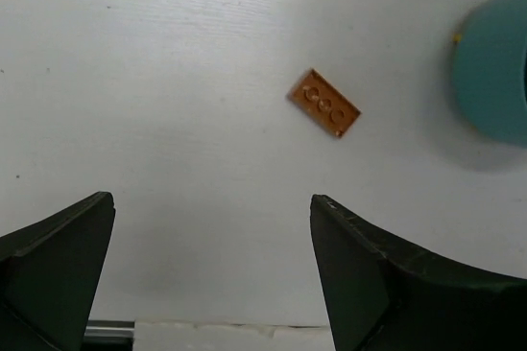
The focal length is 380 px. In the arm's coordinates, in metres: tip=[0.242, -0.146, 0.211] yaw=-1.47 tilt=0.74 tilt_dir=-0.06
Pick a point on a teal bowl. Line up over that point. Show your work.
Teal bowl: at (495, 56)
Going straight down, the gripper lands at: (186, 143)
Gap right in the image ≈ 0.234 m
Gap up in the image ≈ 0.075 m
Image right, in the arm's axes = (cos(yaw), sin(yaw)) = (cos(-1.47), sin(-1.47)) = (0.101, -0.995)
Image up, in the arm's axes = (-sin(yaw), cos(yaw)) = (0.995, 0.101)
Move = gap right * image right + gap up * image up = 0.234 * (0.101, -0.995) + 0.075 * (0.995, 0.101) = (0.098, -0.225) m
Goal = tip + move = (0.242, -0.146) + (0.098, -0.225) = (0.340, -0.371) m
Distance to move = sqrt(0.098^2 + (-0.225)^2) = 0.245 m
Already lined up (within 0.02 m)? 0.245 >= 0.02, so no
